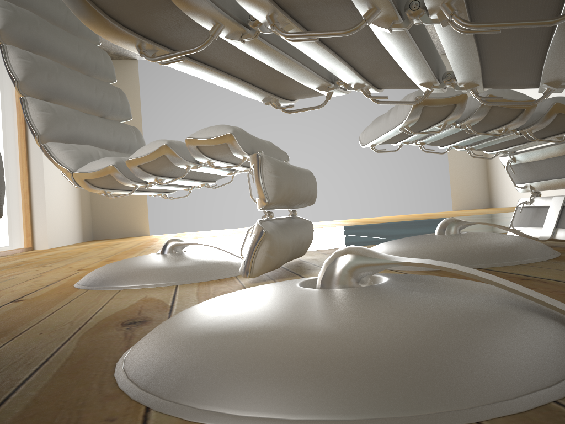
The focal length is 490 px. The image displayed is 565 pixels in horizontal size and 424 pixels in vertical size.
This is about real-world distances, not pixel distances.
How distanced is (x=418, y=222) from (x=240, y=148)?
308 centimetres

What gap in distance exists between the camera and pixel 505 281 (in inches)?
21.3

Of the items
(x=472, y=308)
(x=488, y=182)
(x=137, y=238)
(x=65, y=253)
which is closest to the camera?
(x=472, y=308)

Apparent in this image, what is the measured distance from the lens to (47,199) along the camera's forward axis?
4587 mm

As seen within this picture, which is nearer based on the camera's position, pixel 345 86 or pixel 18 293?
pixel 345 86

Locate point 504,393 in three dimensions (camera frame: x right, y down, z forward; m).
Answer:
(0.17, 0.15, 0.37)

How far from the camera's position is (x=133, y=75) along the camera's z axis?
22.2 ft

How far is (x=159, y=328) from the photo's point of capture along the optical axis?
58 cm

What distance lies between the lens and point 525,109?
1129 millimetres

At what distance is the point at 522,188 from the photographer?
5.17 feet

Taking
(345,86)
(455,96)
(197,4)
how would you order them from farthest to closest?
(455,96) > (345,86) > (197,4)

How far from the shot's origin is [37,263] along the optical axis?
8.18 feet

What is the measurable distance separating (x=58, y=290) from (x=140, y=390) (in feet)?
3.21

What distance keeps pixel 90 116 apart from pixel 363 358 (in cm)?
134

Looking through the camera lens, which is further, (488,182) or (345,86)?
(488,182)

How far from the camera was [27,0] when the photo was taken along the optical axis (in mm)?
1503

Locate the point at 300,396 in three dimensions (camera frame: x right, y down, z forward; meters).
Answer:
(0.01, 0.15, 0.37)

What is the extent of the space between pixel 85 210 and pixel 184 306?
229 inches

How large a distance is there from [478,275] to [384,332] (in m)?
0.17

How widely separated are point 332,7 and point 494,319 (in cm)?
32

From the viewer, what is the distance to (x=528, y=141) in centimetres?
137

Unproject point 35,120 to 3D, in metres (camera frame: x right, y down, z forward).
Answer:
(-0.65, -0.20, 1.29)

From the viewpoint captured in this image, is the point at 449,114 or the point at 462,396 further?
the point at 449,114
